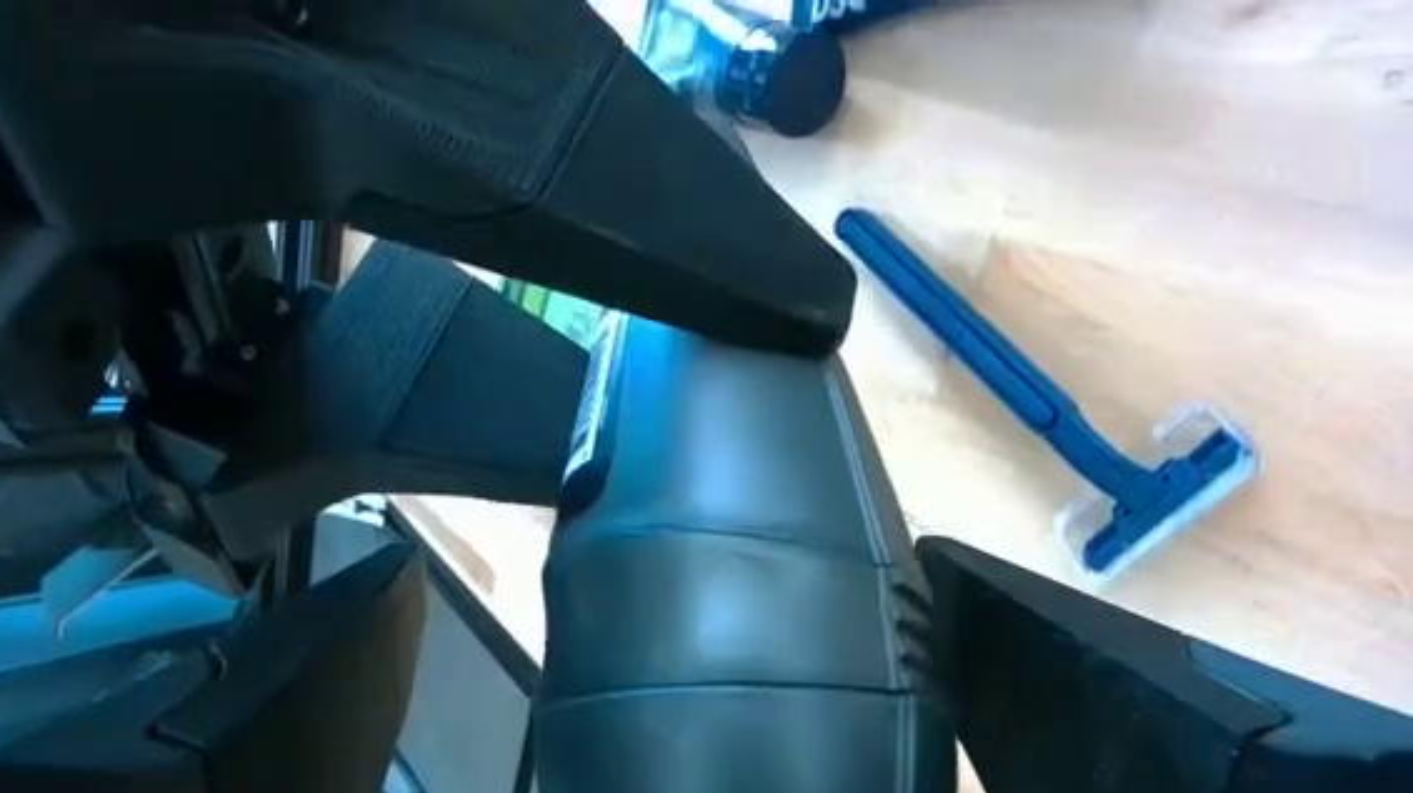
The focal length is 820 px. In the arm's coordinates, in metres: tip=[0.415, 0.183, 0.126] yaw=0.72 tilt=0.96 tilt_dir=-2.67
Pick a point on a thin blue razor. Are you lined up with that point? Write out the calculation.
Thin blue razor: pixel (1041, 376)
Going straight down, the gripper lands at: (1097, 485)
Offset right in the picture ≈ -0.014 m
Offset up in the picture ≈ 0.023 m
Picture right, in the arm's axes = (cos(yaw), sin(yaw)) = (cos(0.72), sin(0.72)) = (0.752, 0.659)
Picture up, in the arm's axes = (-sin(yaw), cos(yaw)) = (-0.659, 0.752)
Move = offset right * picture right + offset up * picture up = -0.014 * (0.752, 0.659) + 0.023 * (-0.659, 0.752) = (-0.026, 0.008) m
New position = tip + move = (0.415, 0.183) + (-0.026, 0.008) = (0.389, 0.191) m
Length of the move = sqrt((-0.026)^2 + 0.008^2) = 0.027 m
Lined up (within 0.02 m)? 0.027 >= 0.02, so no
